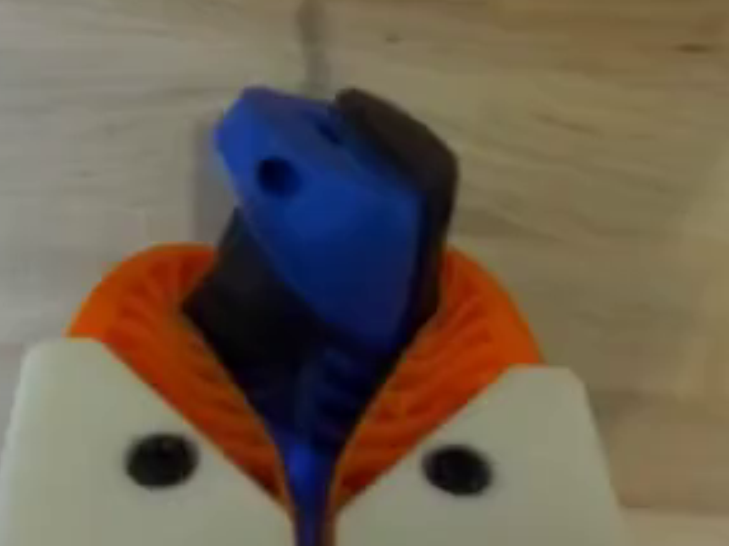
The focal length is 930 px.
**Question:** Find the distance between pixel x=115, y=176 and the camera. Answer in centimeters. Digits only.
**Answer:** 23.9

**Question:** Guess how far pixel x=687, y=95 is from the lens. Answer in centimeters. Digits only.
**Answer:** 24.7

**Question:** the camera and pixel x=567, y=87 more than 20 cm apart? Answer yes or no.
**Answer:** yes

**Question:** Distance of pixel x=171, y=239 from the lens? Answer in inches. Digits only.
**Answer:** 9.8

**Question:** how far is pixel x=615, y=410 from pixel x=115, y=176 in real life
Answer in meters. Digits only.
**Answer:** 0.167

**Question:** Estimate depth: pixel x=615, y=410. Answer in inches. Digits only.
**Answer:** 11.6

